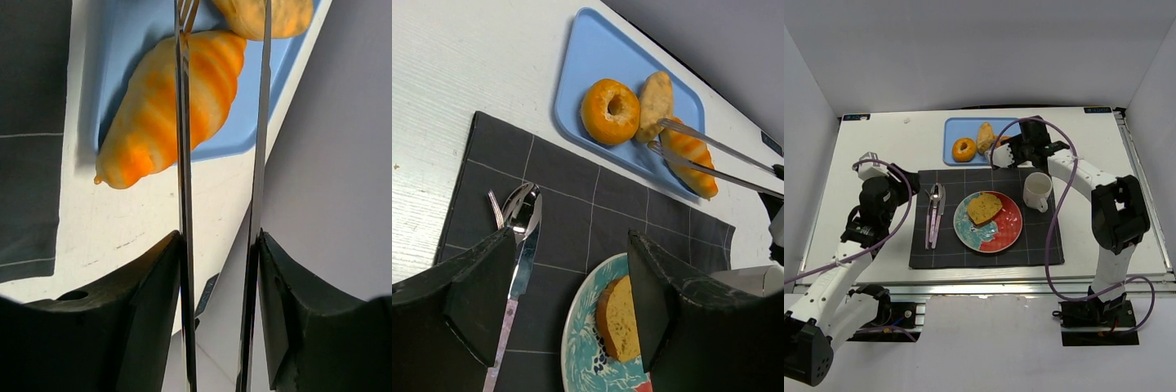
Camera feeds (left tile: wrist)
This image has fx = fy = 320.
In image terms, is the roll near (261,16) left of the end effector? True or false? False.
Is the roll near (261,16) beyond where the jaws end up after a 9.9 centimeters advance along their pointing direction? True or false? True.
